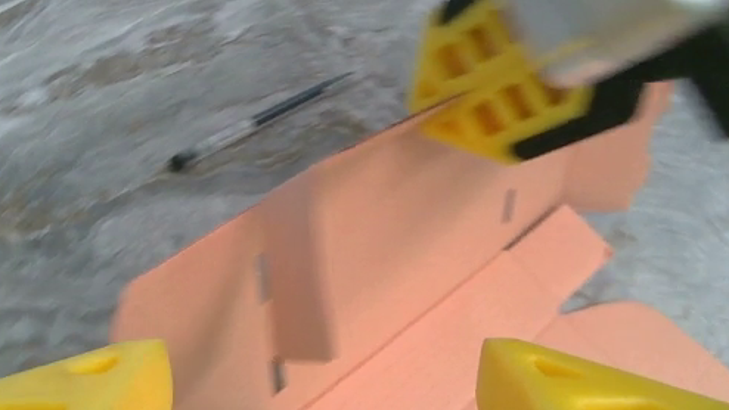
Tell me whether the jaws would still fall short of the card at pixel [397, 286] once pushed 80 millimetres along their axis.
yes

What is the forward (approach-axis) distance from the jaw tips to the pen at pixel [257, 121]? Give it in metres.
0.244

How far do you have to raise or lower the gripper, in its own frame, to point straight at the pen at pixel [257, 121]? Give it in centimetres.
5.7 down

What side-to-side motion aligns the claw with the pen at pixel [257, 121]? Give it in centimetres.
3.8 to the left

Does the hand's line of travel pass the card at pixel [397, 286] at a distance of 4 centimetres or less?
no

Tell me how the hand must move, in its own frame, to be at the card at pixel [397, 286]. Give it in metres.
0.031 to the right, 0.079 down and 0.122 forward

